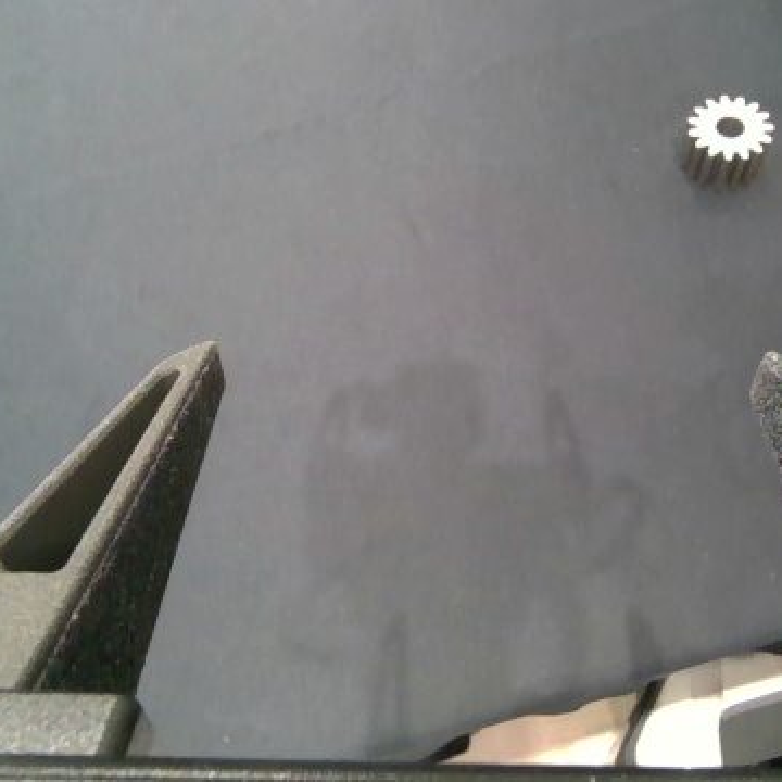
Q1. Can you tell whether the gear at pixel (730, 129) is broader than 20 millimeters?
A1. yes

